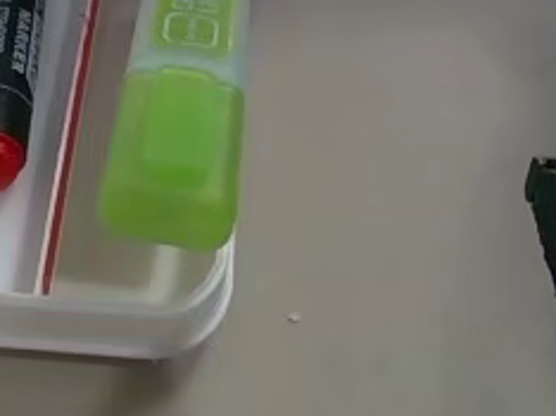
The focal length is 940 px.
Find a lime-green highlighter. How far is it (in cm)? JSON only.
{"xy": [179, 131], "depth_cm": 16.8}
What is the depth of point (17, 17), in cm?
24.3
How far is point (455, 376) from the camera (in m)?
0.18
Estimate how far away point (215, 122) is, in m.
0.17
